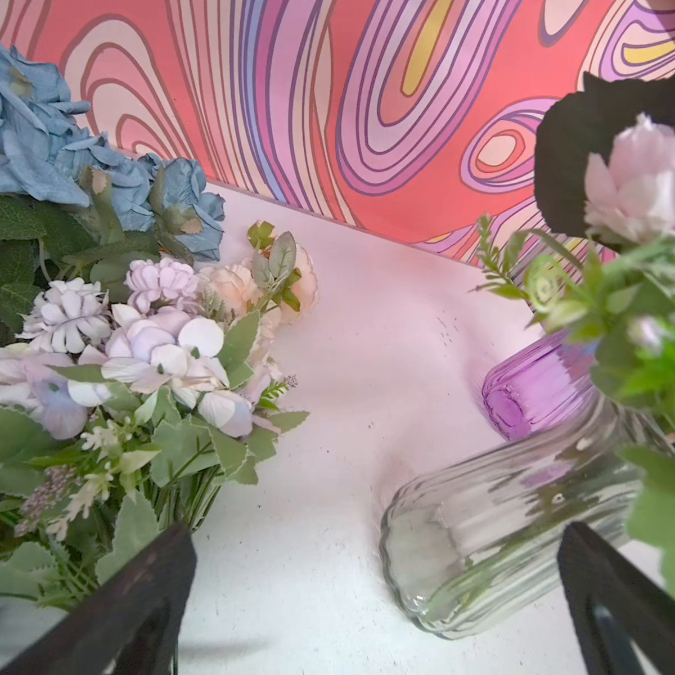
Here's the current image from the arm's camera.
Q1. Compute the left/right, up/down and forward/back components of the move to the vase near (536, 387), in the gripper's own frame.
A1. right: 18.8 centimeters, down: 16.0 centimeters and forward: 29.7 centimeters

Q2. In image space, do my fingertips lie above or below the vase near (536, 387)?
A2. below

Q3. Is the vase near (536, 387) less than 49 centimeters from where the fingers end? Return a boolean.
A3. true

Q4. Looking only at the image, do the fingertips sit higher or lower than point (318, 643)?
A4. higher

